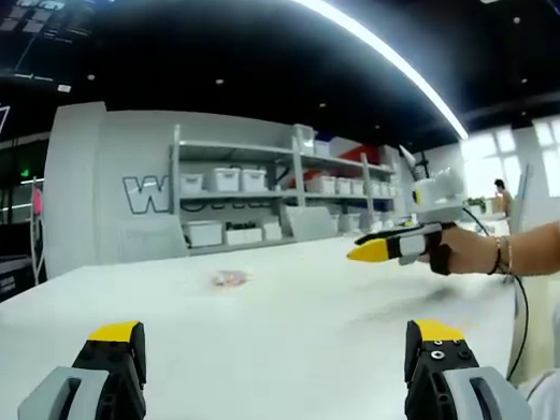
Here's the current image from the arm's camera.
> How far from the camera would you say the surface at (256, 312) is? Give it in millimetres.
298
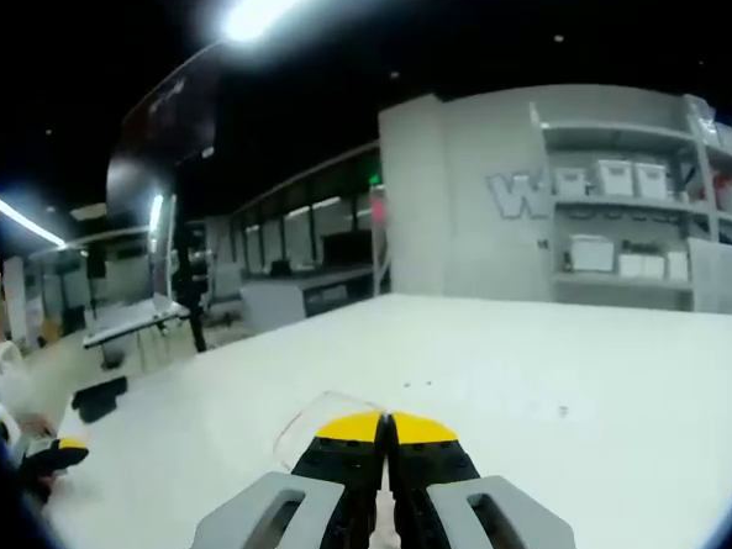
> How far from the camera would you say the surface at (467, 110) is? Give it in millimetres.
2318
